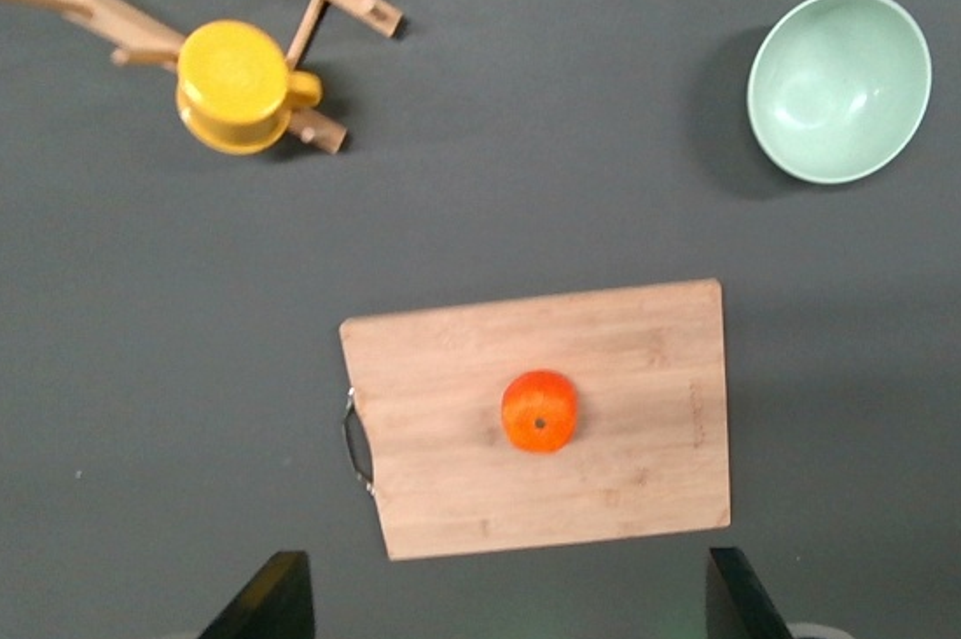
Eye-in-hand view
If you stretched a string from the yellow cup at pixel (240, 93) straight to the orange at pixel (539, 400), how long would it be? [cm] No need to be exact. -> 31 cm
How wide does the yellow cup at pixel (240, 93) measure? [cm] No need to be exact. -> I'd put it at 9 cm.
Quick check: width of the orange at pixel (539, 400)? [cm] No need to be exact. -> It's about 6 cm across.
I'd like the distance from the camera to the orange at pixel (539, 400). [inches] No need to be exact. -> 22 in.
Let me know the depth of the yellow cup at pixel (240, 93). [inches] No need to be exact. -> Roughly 18 in from the viewpoint.
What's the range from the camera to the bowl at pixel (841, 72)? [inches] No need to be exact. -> The camera is 21 in from the bowl at pixel (841, 72).
